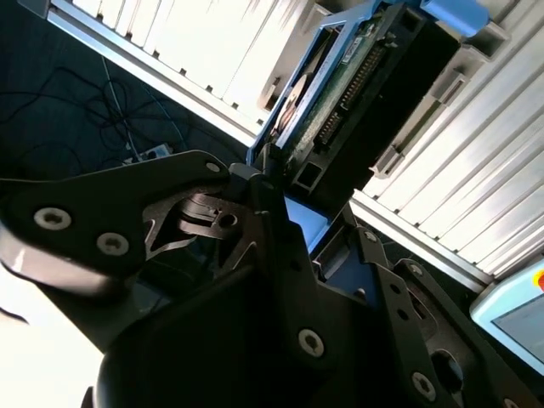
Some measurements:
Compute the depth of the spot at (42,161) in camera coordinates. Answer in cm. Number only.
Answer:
146.7
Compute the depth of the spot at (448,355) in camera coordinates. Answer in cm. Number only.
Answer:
9.6
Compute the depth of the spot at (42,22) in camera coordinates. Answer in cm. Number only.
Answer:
121.6
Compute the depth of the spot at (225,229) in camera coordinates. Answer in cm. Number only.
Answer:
11.3
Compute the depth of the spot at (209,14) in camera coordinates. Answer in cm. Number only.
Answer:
39.8
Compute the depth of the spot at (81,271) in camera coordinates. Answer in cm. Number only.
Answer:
6.3
